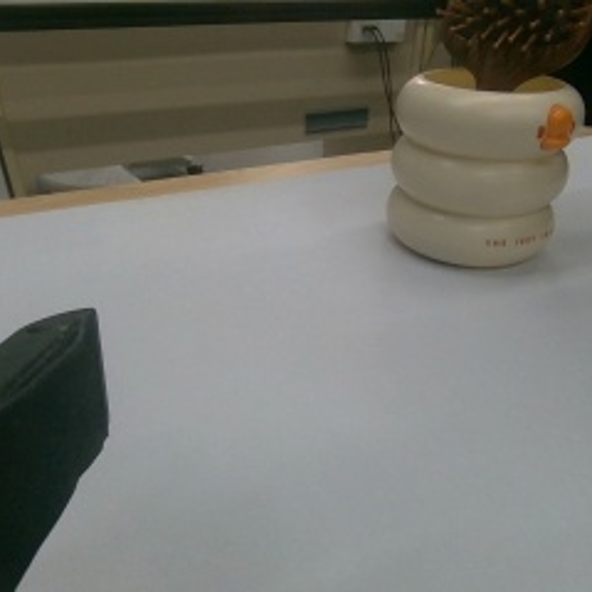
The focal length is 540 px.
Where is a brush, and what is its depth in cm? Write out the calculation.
Position in the image: (516, 40)
Opposite edges: (445, 45), (583, 45)
Size in pixels = 583 - 445 = 138 px
Real size ≈ 7.2 cm
Depth = focal length * real size / size in pixels = 540 * 7.2 / 138 = 28.2 cm
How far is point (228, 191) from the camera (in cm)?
42.4
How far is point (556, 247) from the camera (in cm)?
34.3
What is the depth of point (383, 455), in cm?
19.6
